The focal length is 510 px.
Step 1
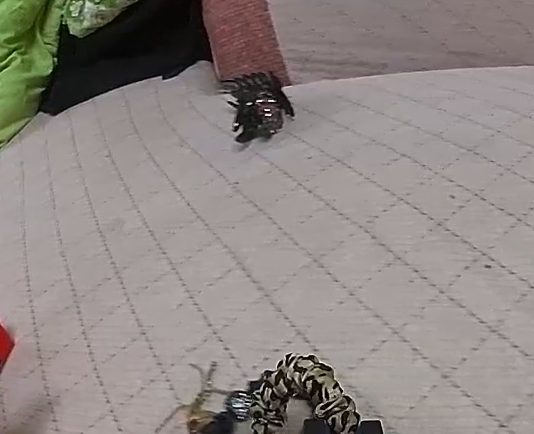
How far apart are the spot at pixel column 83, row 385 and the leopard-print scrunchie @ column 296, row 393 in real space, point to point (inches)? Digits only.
7.0
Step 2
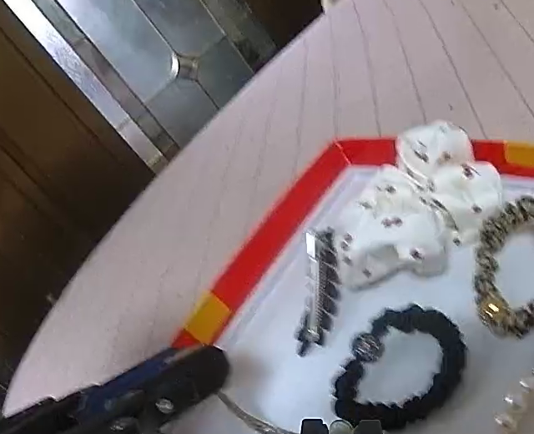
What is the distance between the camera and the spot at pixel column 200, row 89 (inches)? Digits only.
37.2
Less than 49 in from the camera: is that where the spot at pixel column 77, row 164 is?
yes
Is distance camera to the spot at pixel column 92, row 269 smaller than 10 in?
no
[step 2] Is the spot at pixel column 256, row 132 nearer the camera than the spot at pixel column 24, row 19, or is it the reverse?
spot at pixel column 256, row 132
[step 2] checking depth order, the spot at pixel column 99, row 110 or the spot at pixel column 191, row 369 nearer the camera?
spot at pixel column 191, row 369
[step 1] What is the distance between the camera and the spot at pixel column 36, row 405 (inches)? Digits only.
10.2
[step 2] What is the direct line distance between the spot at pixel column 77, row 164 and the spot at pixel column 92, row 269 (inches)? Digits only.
15.3
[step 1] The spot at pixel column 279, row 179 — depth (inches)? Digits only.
14.5
